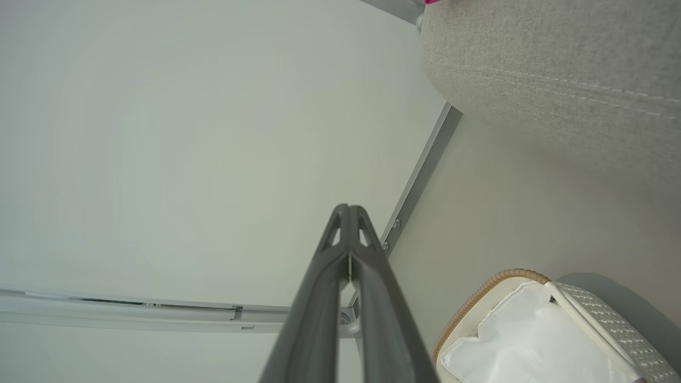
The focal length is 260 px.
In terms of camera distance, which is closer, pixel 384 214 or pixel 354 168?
pixel 354 168

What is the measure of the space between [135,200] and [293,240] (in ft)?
1.449

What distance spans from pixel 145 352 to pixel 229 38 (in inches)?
34.07

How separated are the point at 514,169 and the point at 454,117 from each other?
26.5 centimetres

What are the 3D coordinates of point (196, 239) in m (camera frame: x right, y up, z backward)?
(-0.436, -0.084, -0.782)

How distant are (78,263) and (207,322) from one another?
16.66 inches

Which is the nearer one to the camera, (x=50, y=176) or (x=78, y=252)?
(x=50, y=176)

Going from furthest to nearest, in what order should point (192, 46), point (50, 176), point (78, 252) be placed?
1. point (78, 252)
2. point (50, 176)
3. point (192, 46)

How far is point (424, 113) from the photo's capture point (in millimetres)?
687

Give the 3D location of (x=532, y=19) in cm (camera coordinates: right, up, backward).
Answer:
(13.3, 13.3, -17.2)

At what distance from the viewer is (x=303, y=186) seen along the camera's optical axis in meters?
0.748

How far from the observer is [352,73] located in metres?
0.610

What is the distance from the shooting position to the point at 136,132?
59.3 centimetres

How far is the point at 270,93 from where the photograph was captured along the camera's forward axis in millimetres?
606

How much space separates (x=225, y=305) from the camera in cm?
95.1

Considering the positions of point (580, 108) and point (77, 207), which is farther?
point (77, 207)

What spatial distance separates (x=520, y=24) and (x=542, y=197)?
415mm

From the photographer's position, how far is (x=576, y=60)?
14.9cm

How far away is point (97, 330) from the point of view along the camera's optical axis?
2.445 feet

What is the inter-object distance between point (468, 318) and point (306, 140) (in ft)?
1.765

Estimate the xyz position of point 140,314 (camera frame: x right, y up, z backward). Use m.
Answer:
(-0.644, -0.334, -0.818)

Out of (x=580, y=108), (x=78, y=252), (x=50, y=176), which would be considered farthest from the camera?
(x=78, y=252)

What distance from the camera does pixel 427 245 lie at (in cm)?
78.8
